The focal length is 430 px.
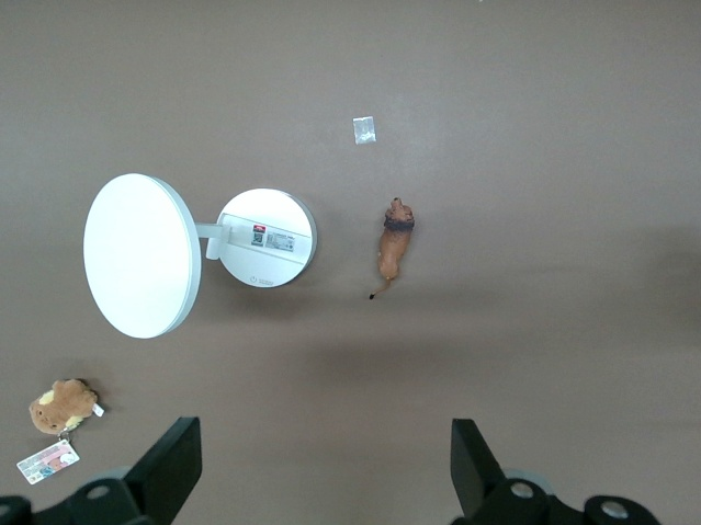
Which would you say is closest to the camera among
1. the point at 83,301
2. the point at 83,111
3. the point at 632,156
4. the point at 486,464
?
the point at 486,464

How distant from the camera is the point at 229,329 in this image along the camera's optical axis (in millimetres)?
555

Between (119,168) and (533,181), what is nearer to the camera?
(533,181)

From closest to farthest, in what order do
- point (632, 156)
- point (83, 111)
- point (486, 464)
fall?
point (486, 464)
point (632, 156)
point (83, 111)

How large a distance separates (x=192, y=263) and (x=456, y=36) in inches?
15.70

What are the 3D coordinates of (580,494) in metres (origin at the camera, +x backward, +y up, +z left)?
(-0.549, -0.307, -0.304)

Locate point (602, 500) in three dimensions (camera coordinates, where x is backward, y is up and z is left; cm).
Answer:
(-9.8, -5.6, -5.9)

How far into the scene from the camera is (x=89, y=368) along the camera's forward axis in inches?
22.79

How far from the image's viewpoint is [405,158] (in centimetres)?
50.7

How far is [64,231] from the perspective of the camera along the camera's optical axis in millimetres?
554

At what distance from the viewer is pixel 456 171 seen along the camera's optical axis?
1.656ft

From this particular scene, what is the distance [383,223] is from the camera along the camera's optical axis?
1.704 feet

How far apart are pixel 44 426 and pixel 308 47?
0.592 meters

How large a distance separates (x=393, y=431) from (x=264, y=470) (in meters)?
0.187

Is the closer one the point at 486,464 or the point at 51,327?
the point at 486,464

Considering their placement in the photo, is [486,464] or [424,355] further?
[424,355]

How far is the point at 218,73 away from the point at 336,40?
14.6 centimetres

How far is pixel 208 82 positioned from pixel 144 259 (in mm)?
303

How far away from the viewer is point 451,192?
50.8cm

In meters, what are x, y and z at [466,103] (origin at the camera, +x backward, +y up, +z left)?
(-0.493, 0.185, -0.135)

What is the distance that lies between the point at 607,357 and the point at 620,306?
67 millimetres

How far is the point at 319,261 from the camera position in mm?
533

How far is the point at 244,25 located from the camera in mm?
500
